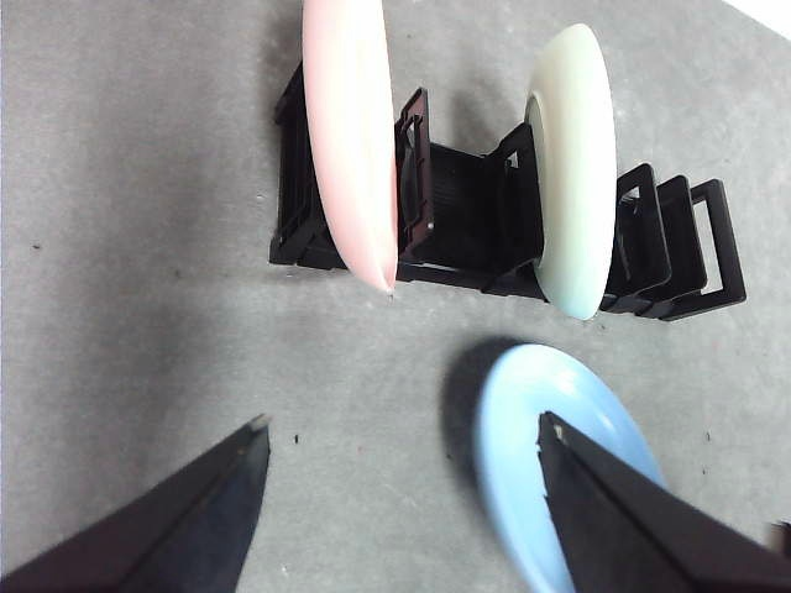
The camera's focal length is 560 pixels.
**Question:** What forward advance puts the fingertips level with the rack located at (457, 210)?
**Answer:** approximately 34.4 cm

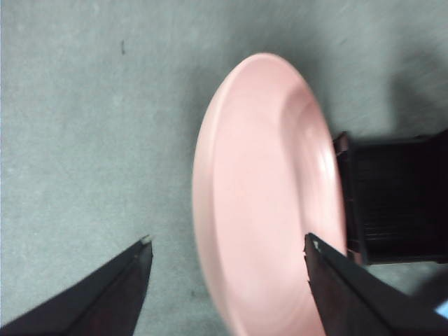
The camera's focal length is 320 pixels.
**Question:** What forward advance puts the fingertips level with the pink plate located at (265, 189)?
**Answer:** approximately 12.2 cm

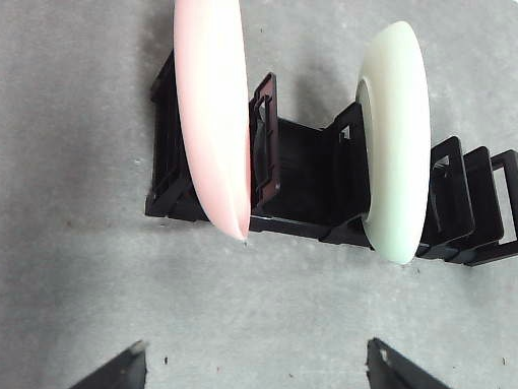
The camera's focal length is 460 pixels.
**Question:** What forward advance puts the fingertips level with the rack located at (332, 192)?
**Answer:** approximately 33.4 cm

